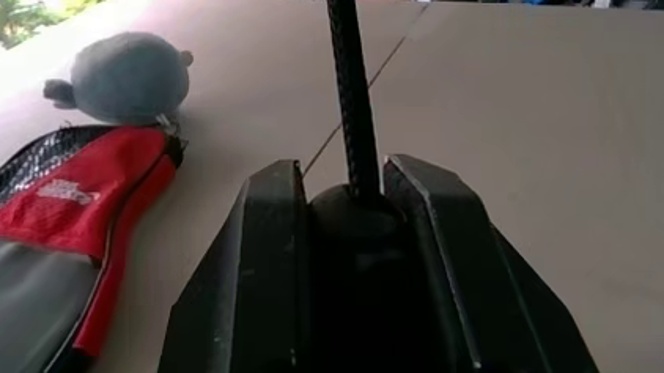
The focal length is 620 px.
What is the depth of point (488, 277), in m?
0.066
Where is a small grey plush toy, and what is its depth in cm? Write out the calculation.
Location: (128, 77)
Opposite edges: (72, 70), (187, 87)
Apparent span = √((187 - 72)² + (87 - 70)²) = 116 px
True span ≈ 7.7 cm
Distance from the camera = focal length × true span / apparent span = 620 × 7.7 / 116 = 41.2 cm
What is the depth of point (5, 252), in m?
0.309
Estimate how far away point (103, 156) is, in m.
0.366
